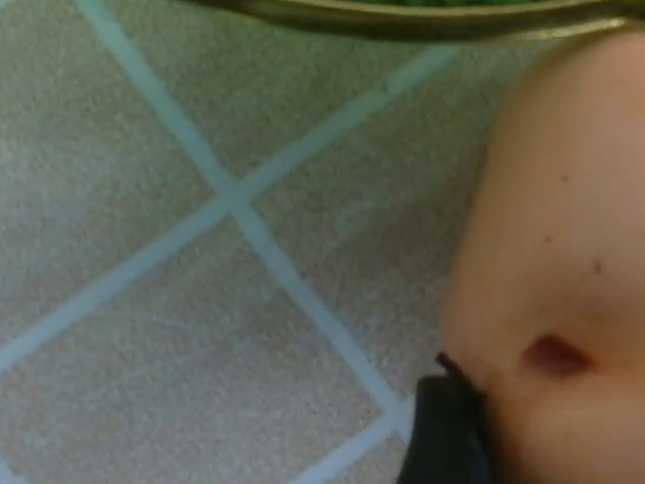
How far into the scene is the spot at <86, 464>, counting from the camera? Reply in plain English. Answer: Depth: 148 millimetres.
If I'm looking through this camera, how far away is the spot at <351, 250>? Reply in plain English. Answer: Its depth is about 143 millimetres.
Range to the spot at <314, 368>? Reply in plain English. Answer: It's 146 millimetres away.
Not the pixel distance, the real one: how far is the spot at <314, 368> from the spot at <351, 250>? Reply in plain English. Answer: I get 17 millimetres.
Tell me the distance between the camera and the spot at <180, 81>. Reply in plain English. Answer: Maybe 141 millimetres.
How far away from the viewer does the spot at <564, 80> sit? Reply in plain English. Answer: Somewhere near 106 millimetres.
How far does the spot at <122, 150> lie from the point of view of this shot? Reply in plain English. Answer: Roughly 143 millimetres.
